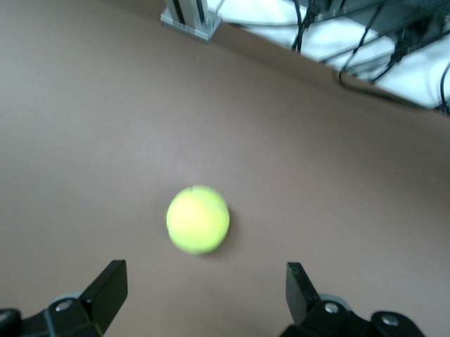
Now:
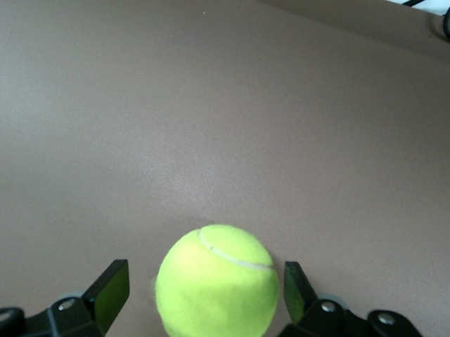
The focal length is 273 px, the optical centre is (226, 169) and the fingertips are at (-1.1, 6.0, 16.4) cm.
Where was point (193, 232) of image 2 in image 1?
[187, 190]
